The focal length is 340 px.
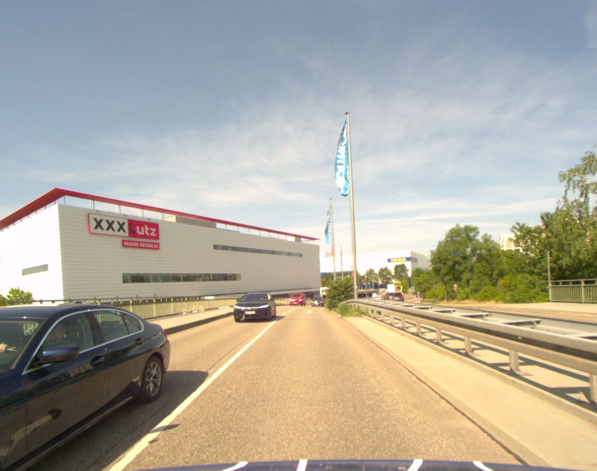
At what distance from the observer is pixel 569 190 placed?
57.3 feet

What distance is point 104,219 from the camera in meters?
81.7

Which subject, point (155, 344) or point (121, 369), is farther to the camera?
point (155, 344)

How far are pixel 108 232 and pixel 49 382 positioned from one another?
88950 millimetres

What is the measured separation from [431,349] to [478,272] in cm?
2670

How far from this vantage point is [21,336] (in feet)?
10.3

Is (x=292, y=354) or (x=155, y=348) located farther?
(x=292, y=354)

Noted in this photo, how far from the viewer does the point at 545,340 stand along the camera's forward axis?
4129 mm

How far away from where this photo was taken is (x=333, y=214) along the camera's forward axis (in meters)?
35.9

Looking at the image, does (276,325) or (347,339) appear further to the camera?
(276,325)

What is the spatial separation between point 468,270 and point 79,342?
32.9 metres

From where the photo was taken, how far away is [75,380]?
3.13m

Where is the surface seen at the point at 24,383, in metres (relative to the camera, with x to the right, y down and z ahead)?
(-2.28, 1.23, 2.69)

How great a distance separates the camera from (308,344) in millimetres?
9721

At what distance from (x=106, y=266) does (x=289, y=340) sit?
270ft

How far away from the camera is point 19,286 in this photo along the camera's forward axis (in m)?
68.8

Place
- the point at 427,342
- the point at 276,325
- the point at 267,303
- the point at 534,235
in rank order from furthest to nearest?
the point at 534,235
the point at 267,303
the point at 276,325
the point at 427,342

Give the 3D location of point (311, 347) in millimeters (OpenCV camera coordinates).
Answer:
(372, 3182, 9305)

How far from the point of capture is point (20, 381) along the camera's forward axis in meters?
2.70

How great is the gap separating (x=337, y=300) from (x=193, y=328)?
14.7 meters

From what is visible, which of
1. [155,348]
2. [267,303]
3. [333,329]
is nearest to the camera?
[155,348]

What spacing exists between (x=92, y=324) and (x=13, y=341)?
86cm

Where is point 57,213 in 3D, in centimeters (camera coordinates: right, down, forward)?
(-5087, -410, 7424)
